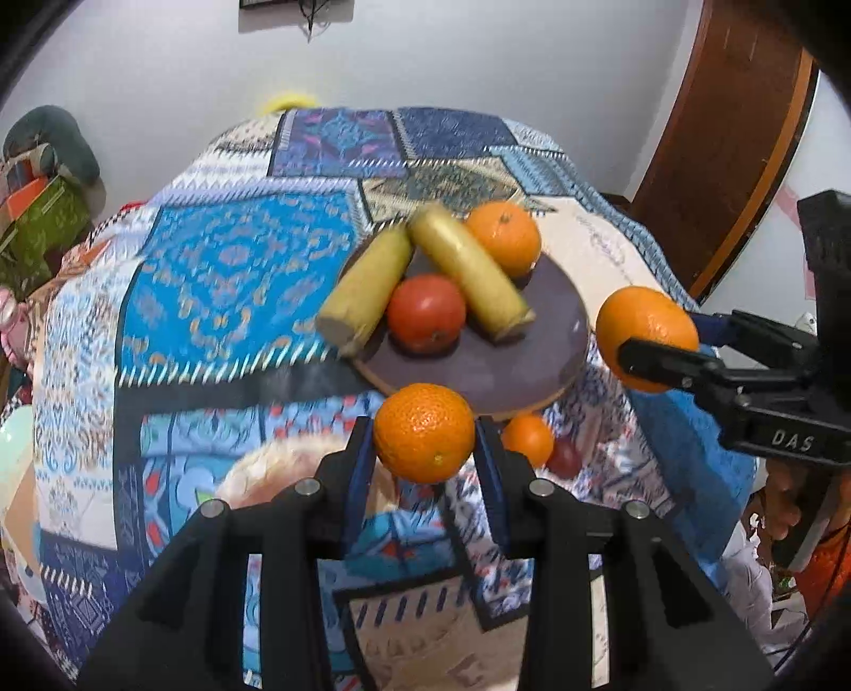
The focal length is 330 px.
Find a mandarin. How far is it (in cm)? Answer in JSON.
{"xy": [424, 432], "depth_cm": 10.1}
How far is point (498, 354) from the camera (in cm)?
23.0
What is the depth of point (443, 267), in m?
0.221
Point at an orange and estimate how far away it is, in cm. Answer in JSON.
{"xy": [504, 238], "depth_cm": 23.3}
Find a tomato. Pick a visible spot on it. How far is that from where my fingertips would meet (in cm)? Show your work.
Where the fingertips would meet: at (426, 428), depth ≈ 13.1 cm
Tomato: at (426, 312), depth ≈ 19.4 cm
Ahead = object depth - fingertip depth = 19.4 - 13.1 = 6.3 cm
Right of the fingertips ≈ 0.0 cm
Down from the fingertips ≈ -5.3 cm
Total distance = sqrt(ahead^2 + right^2 + down^2) = sqrt(6.3^2 + 0.0^2 + (-5.3)^2) = 8.2 cm
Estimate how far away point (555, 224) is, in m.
0.360
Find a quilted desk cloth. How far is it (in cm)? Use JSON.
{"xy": [234, 266], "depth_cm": 24.4}
